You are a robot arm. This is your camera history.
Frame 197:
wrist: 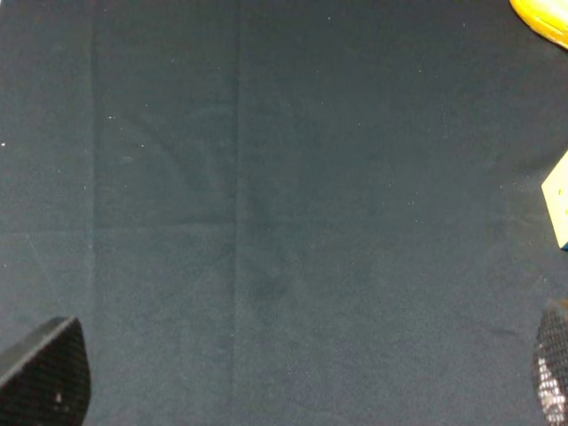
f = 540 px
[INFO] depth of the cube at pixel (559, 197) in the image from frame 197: 39.3 centimeters
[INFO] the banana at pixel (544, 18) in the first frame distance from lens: 48.8 centimeters
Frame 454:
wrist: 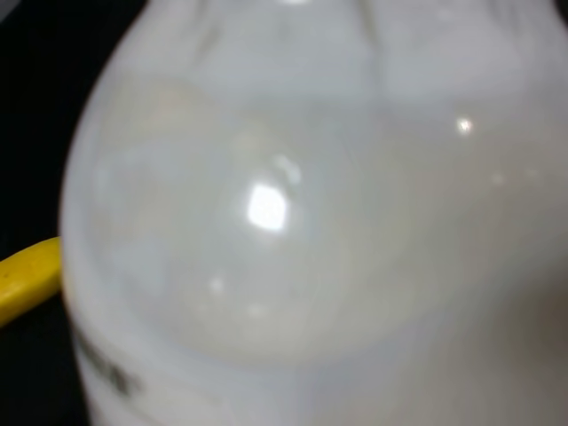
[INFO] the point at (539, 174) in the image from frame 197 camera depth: 42.4 centimeters
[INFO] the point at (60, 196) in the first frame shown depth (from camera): 40.6 centimeters
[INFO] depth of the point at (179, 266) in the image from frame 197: 37.7 centimeters
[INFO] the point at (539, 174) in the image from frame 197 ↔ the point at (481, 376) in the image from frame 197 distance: 17.3 centimeters
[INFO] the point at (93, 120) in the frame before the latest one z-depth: 44.5 centimeters
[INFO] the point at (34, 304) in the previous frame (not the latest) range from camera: 36.1 centimeters
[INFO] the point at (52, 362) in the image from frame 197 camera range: 10.0 centimeters
